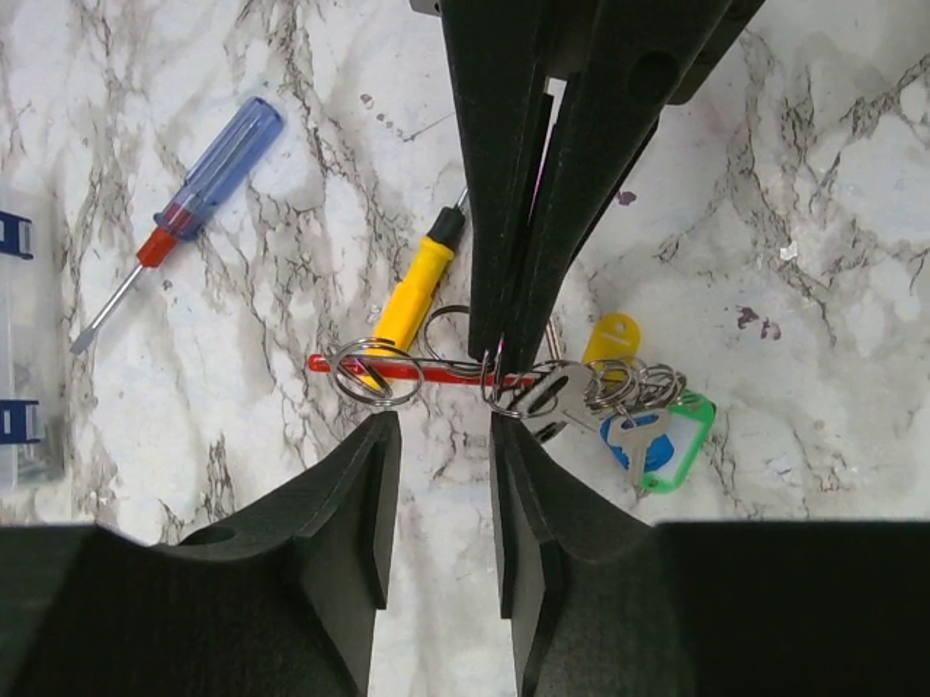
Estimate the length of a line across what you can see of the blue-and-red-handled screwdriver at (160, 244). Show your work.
True size: about 19.4 cm
Edges: (73, 354), (270, 107)
Apparent size = sqrt((270 - 73)^2 + (354 - 107)^2) = 316 px
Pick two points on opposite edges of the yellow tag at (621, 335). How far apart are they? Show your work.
True size: about 2.3 cm
Edges: (591, 339), (640, 333)
Apparent size = sqrt((640 - 591)^2 + (339 - 333)^2) = 49 px
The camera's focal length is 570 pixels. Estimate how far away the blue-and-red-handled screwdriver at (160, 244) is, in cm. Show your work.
Distance from the camera = focal length * true size / apparent size = 570 * 19.4 / 316 = 35.0 cm
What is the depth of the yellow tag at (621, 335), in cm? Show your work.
Distance from the camera = focal length * true size / apparent size = 570 * 2.3 / 49 = 26.8 cm
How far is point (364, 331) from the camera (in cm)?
30.9
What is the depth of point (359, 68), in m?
0.328
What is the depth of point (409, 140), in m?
0.313
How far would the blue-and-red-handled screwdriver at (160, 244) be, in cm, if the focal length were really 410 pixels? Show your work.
Distance from the camera = focal length * true size / apparent size = 410 * 19.4 / 316 = 25.2 cm
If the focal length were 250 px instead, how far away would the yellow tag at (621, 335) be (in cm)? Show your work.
Distance from the camera = focal length * true size / apparent size = 250 * 2.3 / 49 = 11.7 cm
